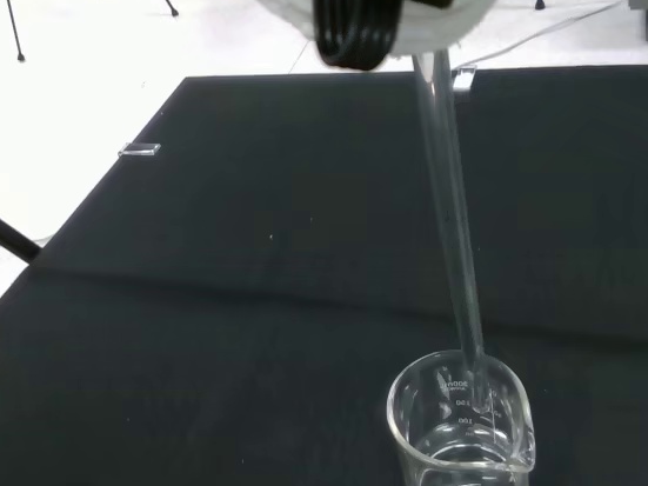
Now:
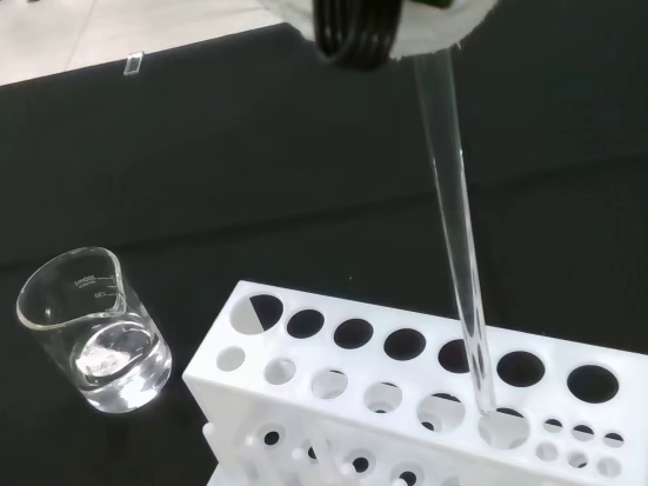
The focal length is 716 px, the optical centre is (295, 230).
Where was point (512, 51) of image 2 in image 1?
out of view
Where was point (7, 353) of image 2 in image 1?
[315, 415]
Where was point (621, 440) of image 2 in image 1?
out of view
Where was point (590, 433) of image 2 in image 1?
out of view
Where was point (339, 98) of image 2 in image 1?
out of view
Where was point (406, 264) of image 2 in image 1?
out of view
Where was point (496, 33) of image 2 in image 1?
out of view
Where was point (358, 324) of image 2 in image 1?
out of view
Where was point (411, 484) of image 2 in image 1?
out of view
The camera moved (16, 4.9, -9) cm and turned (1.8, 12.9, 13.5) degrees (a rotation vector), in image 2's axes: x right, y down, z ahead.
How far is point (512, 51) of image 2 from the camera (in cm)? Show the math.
In image 1: out of view, so can't triangulate
Depth ≈ 68.9 cm
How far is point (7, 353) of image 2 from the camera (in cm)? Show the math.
In image 1: (315, 415)
Lens distortion: small
Corrected for the turn = (315, 415) rotated by (-1.8, -12.9, -13.5) degrees = (200, 451)
Shift in x = 200 - 7 = 193 px
Pixels from centre = 200 - 295 = -95 px
Depth = (focal length · move right - pixels from centre · move ahead) / shift = (716 · 16 - (-95) · (-9)) / 193 = (11456 - 855) / 193 = 10601 / 193 = 54.9 cm
